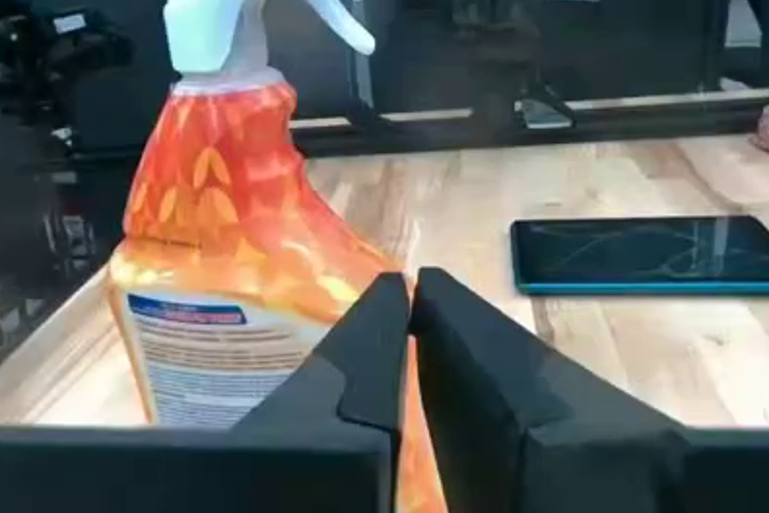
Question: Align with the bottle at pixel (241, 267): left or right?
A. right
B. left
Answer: B.

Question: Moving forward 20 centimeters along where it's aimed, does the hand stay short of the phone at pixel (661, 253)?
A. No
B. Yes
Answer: B.

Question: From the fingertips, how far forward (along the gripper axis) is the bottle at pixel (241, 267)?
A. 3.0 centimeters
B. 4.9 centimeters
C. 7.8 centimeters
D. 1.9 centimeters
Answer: C.

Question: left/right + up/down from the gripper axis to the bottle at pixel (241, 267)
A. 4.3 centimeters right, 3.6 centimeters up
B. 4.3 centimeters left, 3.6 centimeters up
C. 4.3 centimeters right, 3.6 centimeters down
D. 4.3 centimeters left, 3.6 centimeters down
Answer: D.

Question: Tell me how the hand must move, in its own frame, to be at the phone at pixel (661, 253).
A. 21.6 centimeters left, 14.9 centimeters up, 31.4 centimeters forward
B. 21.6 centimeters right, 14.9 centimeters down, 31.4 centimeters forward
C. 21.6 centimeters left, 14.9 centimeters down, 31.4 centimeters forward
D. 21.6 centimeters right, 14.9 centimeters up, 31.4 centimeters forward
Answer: B.

